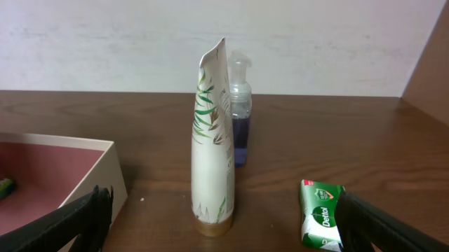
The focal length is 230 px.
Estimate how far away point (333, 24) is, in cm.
53.6
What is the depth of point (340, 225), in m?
0.091
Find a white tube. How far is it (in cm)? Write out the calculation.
Position in the image: (212, 140)
Endpoints: (191, 137), (232, 137)
Size in pixels = 232 − 191 = 41 px
Physical size ≈ 3.8 cm
Depth = focal length × physical size / size in pixels = 230 × 3.8 / 41 = 21.3 cm
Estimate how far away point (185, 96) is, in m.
0.587
